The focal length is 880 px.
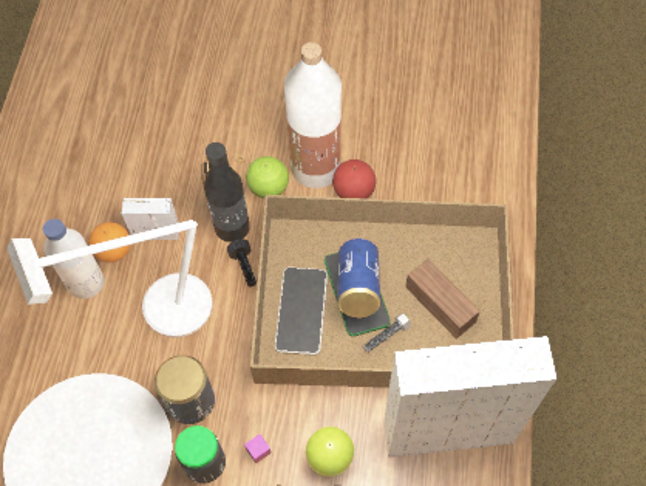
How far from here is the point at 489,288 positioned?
145.5cm

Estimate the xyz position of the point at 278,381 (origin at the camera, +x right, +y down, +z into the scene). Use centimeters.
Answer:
(-6.8, 21.6, 137.4)

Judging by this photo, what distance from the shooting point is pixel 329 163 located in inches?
59.01

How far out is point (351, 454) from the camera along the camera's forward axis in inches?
50.52

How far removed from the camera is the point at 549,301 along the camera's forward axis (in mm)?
2218

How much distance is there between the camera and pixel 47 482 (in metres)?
1.318

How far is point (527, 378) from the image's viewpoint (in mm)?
1069

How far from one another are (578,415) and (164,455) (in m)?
1.142

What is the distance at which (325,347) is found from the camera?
1411 millimetres

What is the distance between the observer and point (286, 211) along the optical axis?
58.99 inches

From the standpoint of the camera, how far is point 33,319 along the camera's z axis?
1.445 meters

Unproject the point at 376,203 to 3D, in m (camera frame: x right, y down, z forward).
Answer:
(0.089, -0.065, 1.460)

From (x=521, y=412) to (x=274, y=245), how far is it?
525mm

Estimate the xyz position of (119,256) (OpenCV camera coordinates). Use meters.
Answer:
(-0.329, 0.022, 1.460)

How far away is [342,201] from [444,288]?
0.223 meters
